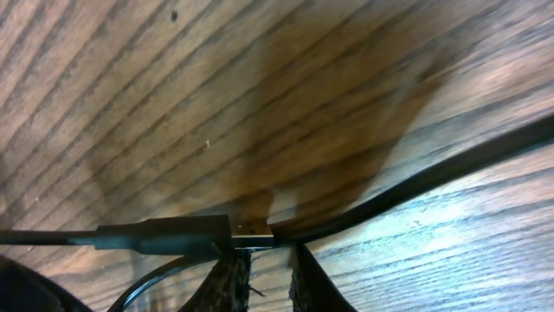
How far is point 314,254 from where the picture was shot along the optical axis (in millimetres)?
98

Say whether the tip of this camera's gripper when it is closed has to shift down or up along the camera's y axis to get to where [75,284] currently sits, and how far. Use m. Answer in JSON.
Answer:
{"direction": "down", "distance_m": 0.026}

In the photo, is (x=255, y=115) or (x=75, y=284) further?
(x=75, y=284)

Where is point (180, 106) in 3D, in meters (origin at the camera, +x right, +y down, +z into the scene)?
(-0.028, -0.015, 0.085)

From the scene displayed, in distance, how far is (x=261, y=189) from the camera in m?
0.091

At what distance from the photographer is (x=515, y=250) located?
0.084m

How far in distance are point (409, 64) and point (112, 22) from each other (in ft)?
0.267

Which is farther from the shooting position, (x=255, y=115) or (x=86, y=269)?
(x=86, y=269)

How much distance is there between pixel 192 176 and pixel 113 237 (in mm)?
32

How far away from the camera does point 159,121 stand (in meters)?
0.088

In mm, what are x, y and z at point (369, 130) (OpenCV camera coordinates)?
(26, -7, 78)

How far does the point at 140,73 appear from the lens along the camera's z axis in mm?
83

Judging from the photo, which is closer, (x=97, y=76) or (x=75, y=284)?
(x=97, y=76)

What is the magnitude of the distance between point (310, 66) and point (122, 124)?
0.063m

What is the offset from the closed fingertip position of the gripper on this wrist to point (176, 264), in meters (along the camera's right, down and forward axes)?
(-0.039, 0.008, 0.015)

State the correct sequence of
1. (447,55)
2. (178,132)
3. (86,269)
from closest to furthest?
(447,55) → (178,132) → (86,269)

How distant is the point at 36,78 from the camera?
3.54 inches

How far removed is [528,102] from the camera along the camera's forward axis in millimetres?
68

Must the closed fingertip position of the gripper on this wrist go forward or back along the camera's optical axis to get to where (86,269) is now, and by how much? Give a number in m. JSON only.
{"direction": "forward", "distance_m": 0.029}

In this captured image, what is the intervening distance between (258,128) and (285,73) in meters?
0.018

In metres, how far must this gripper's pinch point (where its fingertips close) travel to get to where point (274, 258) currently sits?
0.008

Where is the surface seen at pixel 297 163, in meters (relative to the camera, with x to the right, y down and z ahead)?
(0.007, 0.003, 0.085)

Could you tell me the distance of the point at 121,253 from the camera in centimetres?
11.5

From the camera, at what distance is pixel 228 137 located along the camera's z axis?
8.6 cm

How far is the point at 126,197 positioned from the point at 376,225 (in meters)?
0.088

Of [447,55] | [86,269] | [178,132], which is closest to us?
[447,55]

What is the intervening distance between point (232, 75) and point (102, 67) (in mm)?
41
